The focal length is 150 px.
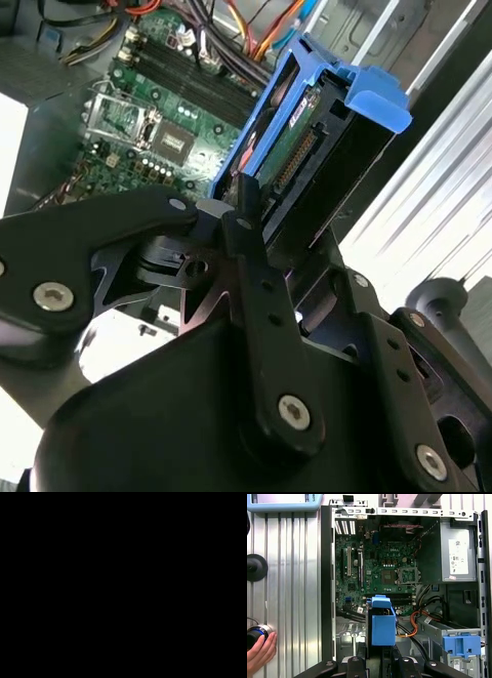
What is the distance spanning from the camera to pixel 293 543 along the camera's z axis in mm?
465

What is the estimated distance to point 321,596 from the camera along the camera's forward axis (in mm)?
295

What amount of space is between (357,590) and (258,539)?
1.118 feet

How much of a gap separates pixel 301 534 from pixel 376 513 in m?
0.276

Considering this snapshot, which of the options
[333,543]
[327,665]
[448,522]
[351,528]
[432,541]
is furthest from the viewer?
[351,528]

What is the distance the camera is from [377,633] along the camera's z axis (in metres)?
0.124

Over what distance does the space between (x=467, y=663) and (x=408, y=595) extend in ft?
0.720

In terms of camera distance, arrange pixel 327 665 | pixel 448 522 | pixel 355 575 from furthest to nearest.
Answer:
pixel 355 575 > pixel 448 522 > pixel 327 665

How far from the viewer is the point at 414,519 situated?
325 mm

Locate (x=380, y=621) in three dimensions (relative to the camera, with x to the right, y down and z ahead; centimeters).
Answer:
(0.9, 2.8, 12.4)

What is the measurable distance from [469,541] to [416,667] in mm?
348

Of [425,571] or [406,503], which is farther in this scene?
[406,503]

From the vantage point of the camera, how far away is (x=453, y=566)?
1.094 feet

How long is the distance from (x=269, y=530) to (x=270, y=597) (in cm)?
20.6

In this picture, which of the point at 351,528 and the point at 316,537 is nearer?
the point at 351,528

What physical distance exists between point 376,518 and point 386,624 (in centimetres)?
27.4

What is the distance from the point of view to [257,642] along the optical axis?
39.9 centimetres

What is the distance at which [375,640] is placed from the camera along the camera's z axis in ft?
0.406

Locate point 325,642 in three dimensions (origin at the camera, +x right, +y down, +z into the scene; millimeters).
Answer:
(-85, 106, 293)

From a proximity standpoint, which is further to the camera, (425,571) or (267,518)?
(267,518)

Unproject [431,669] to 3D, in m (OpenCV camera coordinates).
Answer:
(0.041, 0.054, 0.100)

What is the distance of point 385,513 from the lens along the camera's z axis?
311 mm

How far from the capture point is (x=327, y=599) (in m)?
0.296
